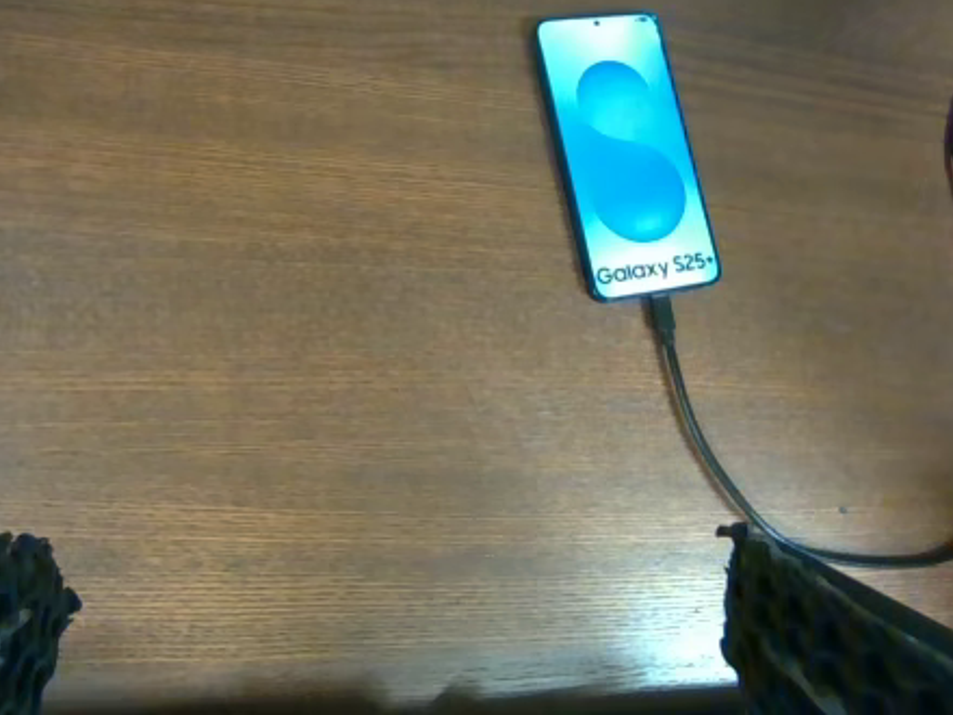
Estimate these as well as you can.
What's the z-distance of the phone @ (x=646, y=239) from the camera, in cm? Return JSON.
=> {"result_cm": 36.9}
